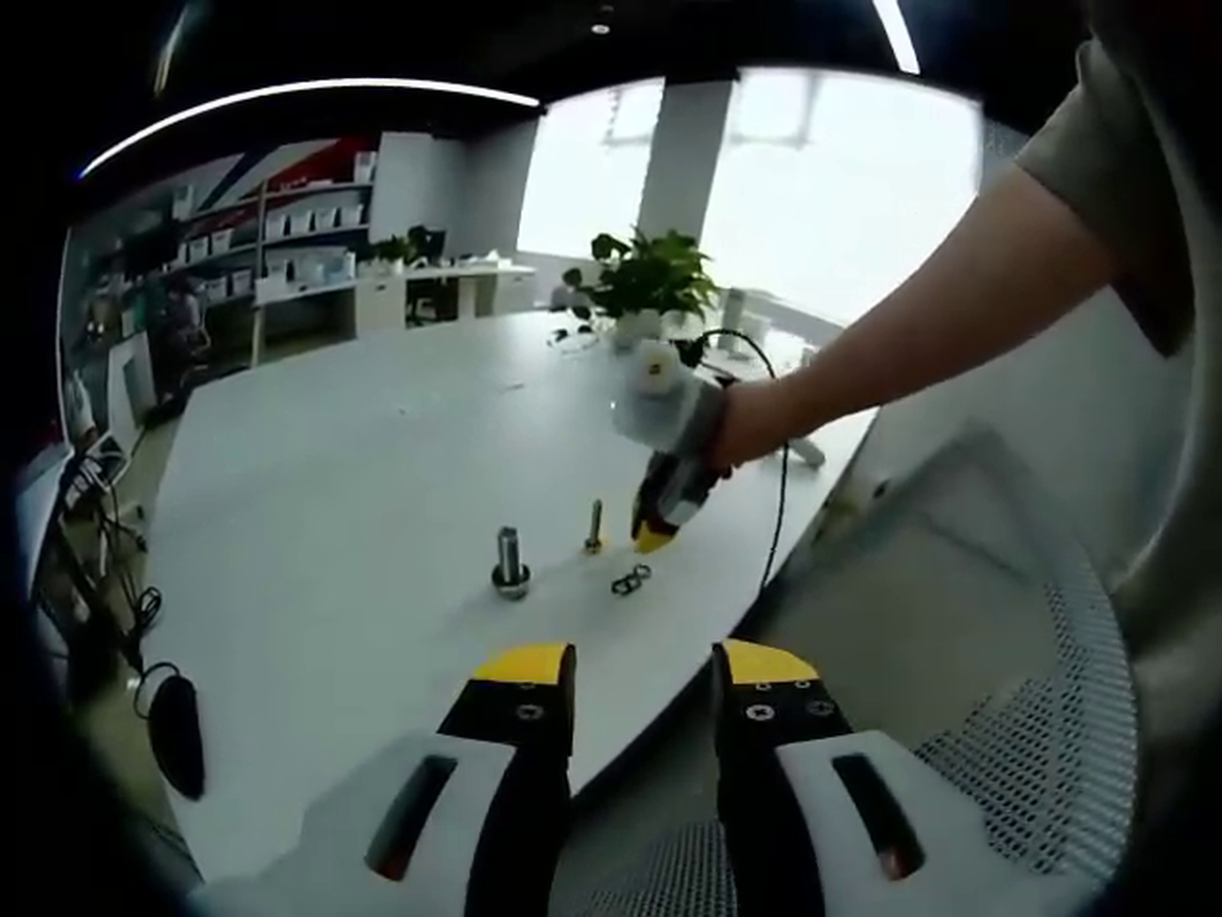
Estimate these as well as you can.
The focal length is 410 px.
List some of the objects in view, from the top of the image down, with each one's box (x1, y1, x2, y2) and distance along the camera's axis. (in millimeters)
green potted plant: [554, 229, 716, 348]; 995 mm
green potted plant: [357, 237, 416, 275]; 2482 mm
white desk: [250, 264, 535, 367]; 2267 mm
white desk: [147, 313, 874, 879]; 356 mm
silver metal bolt: [498, 527, 521, 585]; 318 mm

